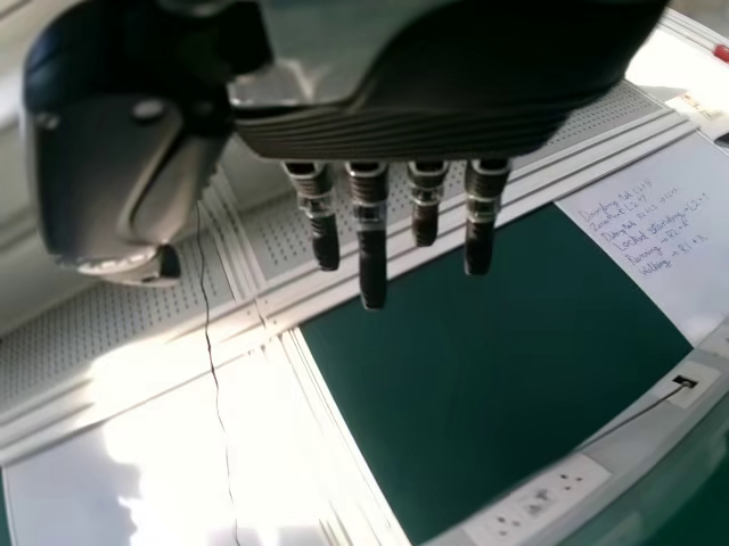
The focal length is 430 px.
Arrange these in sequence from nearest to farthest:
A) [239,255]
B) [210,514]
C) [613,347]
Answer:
[210,514] < [613,347] < [239,255]

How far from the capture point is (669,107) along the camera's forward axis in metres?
1.132

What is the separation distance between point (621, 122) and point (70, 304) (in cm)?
157.8

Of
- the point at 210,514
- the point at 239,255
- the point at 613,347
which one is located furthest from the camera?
the point at 239,255

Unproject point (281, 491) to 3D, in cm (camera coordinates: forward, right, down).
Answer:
(66.6, -18.2, 37.2)

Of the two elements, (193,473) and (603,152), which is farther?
(603,152)

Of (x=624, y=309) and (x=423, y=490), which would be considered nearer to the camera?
(x=423, y=490)

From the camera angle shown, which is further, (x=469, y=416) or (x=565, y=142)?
(x=565, y=142)

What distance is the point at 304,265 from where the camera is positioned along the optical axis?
92.8 cm

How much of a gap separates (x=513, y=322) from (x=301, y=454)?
45.9 cm

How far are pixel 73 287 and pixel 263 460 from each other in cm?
69.2

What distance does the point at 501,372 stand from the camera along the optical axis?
29.31 inches

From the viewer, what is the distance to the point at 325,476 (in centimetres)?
67.8

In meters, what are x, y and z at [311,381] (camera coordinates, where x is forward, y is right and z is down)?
(0.774, -0.143, 0.200)

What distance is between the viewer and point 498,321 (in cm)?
80.2

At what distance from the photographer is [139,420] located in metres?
0.743

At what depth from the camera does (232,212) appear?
1.047 meters

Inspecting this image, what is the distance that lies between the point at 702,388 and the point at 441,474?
459 mm

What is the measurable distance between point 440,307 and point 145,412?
0.628 metres

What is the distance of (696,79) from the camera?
1.221m

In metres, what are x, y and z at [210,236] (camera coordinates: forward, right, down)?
(1.013, -0.444, -0.095)

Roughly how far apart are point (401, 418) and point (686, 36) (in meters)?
1.923

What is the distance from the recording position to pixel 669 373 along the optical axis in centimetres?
67.1
